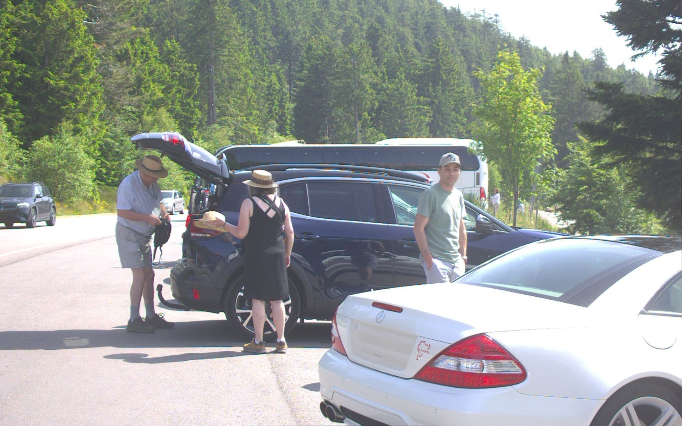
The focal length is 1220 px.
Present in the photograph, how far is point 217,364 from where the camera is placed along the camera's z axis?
33.4 ft

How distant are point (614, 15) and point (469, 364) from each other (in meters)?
16.5

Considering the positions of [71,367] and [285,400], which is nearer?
[285,400]

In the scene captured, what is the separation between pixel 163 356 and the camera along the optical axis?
1055 centimetres

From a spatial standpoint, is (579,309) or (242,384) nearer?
(579,309)

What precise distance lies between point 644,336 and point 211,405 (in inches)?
142

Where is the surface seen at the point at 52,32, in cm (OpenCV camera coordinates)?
(-1880, -1149, 7995)

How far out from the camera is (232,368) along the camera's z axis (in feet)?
32.5

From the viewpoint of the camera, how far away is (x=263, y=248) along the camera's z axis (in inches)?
415

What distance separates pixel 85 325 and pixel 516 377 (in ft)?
26.1

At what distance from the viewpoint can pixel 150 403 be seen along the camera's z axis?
8.37 meters

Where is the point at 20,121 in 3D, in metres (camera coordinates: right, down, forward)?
(-19.98, -5.44, 76.38)

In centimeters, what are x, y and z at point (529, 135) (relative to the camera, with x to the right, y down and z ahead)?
(418, -160, 2669)

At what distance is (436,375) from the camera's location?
551 cm

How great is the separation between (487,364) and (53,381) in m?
4.78

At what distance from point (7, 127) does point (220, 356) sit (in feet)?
189

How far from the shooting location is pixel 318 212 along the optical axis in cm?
1148

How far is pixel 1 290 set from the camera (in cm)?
1615

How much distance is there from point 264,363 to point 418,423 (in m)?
4.61

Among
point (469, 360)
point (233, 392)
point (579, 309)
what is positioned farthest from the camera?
point (233, 392)

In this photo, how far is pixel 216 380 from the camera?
9.25m

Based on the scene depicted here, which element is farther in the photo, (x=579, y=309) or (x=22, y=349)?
(x=22, y=349)

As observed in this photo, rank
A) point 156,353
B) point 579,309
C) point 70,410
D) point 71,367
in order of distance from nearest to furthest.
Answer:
point 579,309 → point 70,410 → point 71,367 → point 156,353
